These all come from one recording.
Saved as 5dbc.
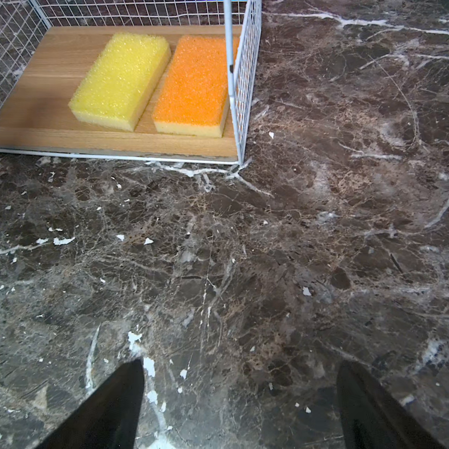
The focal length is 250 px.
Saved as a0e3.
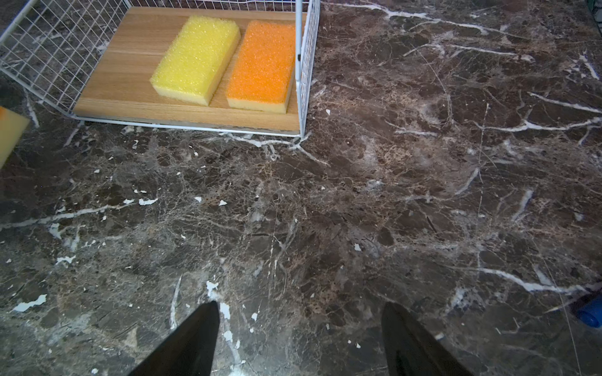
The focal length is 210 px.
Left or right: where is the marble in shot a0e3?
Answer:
right
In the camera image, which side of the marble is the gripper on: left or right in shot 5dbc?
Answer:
left
